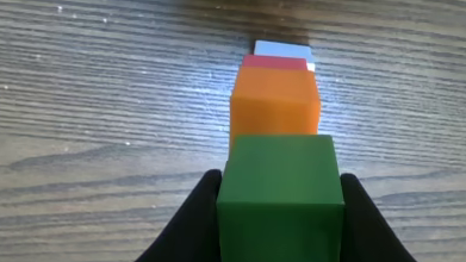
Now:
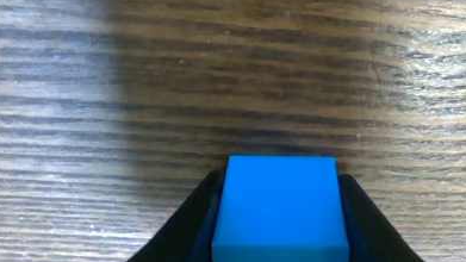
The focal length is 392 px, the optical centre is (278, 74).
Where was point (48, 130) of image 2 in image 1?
[417, 49]
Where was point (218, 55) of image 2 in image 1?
out of view
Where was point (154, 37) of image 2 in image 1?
out of view
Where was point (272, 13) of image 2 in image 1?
out of view
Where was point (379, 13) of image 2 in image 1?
out of view
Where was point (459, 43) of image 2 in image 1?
out of view
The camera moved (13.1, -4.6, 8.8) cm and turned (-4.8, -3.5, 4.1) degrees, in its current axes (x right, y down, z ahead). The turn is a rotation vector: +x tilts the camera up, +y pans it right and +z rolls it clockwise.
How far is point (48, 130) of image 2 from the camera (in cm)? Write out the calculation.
In image 1: (417, 49)
Lens distortion: small
Without the rotation = (417, 49) rotated by (4.8, 3.5, -4.1) degrees = (443, 4)
Shift in x = 443 - 48 = 395 px
Pixels from centre = 443 - 278 = 165 px
Depth = (focal length * move right - pixels from centre * move ahead) / shift = (392 * 13.1 - 165 * 8.8) / 395 = (5135.2 - 1452) / 395 = 3683.2 / 395 = 9.3 cm
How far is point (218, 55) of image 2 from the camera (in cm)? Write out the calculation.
In image 1: out of view, so can't triangulate
Estimated depth ~ 8.3 cm
